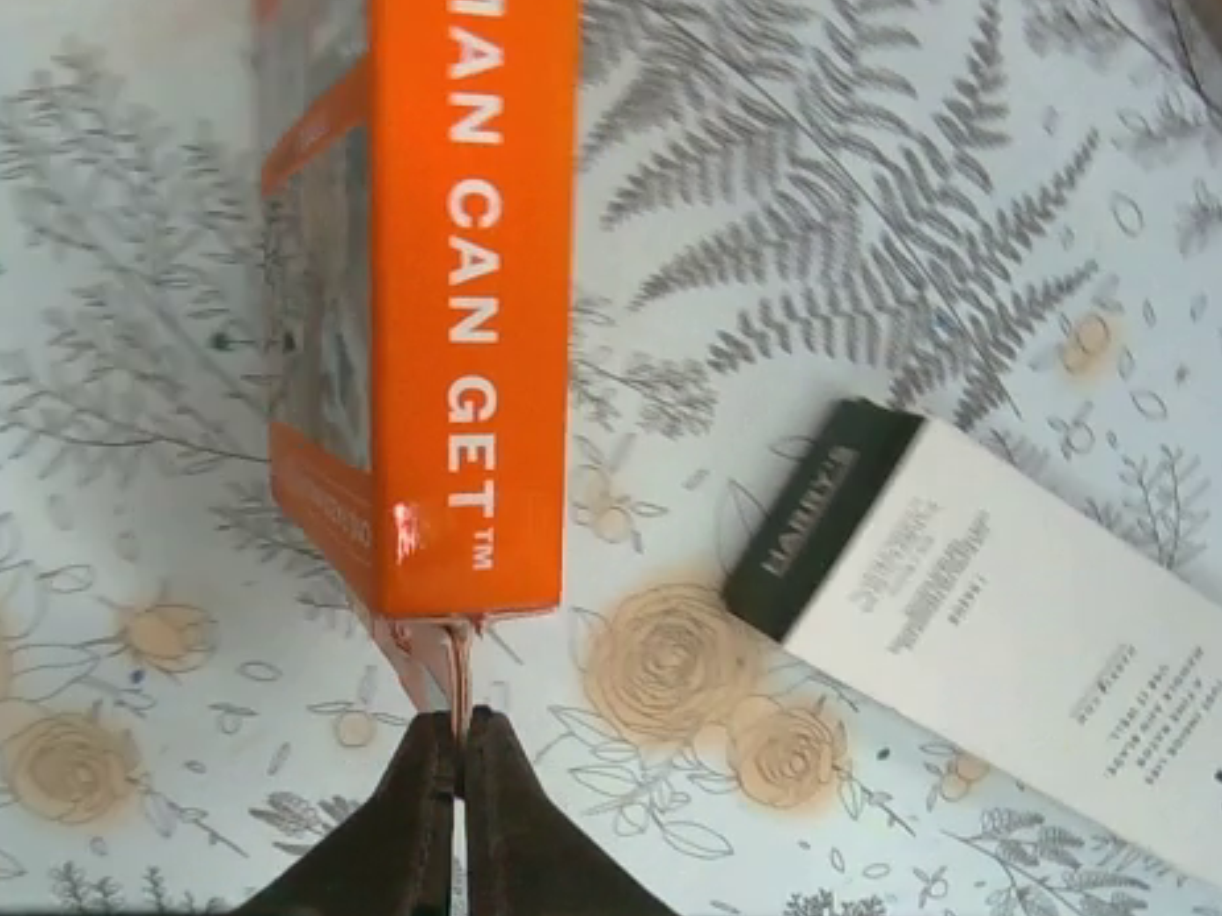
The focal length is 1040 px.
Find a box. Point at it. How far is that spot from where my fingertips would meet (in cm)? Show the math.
Where the fingertips would meet: at (463, 736), depth ≈ 14.9 cm
Box: at (909, 566), depth ≈ 21.1 cm
Ahead = object depth - fingertip depth = 21.1 - 14.9 = 6.2 cm
Right of the fingertips ≈ 9.0 cm
Down from the fingertips ≈ -2.7 cm
Straight-line distance = √(ahead² + right² + down²) = √(6.2² + 9.0² + (-2.7)²) = 11.3 cm
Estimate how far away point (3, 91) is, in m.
0.20
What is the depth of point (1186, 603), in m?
0.22
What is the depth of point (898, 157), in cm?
22.3
